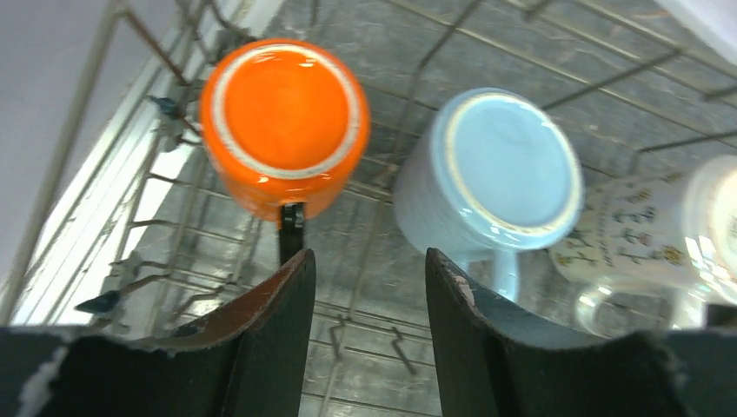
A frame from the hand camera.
In this picture, how far from the camera is the surface at (79,129)?
1. 38.4 cm
2. 26.5 cm
3. 18.3 cm
-> 2. 26.5 cm
Compared with the surface at (567,185), is the surface at (469,398) farther from the camera?
1. No
2. Yes
-> 1. No
Tell me the distance between the surface at (240,107) and the surface at (567,185).
1. 10.0 cm
2. 18.7 cm
-> 2. 18.7 cm
Depth of the surface at (312,259) from the viewer?
1. 24.0 cm
2. 7.5 cm
3. 13.4 cm
-> 3. 13.4 cm
Can you tell how far the surface at (240,107) is from the camera?
1. 32.1 cm
2. 9.9 cm
3. 17.8 cm
4. 5.5 cm
-> 3. 17.8 cm
Can you tell how far the surface at (299,354) is from the camera?
1. 20.1 cm
2. 3.2 cm
3. 11.0 cm
4. 6.0 cm
-> 3. 11.0 cm
